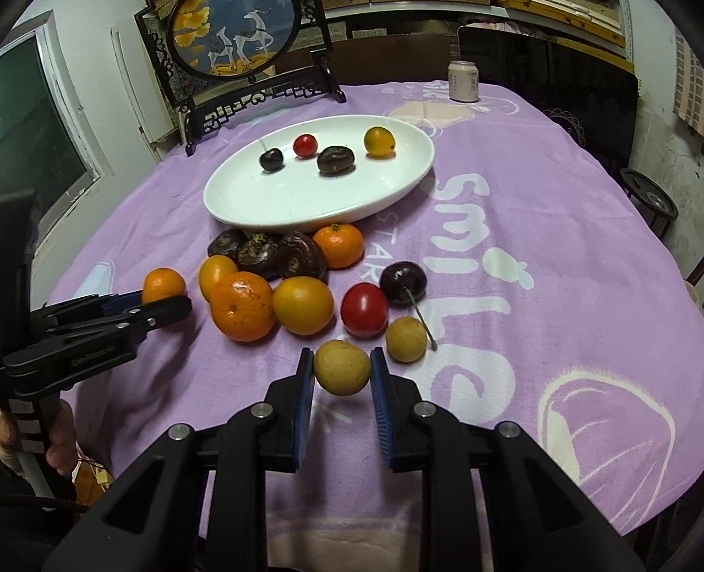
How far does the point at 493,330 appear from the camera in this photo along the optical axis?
15.7 centimetres

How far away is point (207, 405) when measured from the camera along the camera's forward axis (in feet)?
0.498

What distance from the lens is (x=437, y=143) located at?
32.8 cm

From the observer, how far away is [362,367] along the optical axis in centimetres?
10.9

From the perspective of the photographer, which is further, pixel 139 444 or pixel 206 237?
pixel 206 237

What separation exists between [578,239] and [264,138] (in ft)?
1.320

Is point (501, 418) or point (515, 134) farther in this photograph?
point (515, 134)

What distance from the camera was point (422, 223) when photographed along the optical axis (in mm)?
232

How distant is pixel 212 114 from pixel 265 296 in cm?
63.0

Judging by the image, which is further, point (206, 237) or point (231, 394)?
point (206, 237)

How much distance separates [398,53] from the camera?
90.7cm

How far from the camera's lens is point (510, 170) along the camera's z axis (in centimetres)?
26.4

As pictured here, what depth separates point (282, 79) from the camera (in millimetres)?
524

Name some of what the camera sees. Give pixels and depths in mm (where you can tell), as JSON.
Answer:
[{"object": "black stand", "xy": [238, 46]}, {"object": "small tan round fruit", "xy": [342, 367], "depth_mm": 106}, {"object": "purple cloth", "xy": [554, 243], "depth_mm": 190}, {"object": "can", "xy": [464, 82], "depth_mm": 425}]

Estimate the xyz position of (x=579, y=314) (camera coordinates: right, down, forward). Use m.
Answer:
(0.158, 0.020, 0.148)

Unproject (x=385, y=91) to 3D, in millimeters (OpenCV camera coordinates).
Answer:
(85, -470, 560)

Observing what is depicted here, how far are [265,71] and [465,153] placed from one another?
122.7 cm

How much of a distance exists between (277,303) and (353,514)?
0.411ft
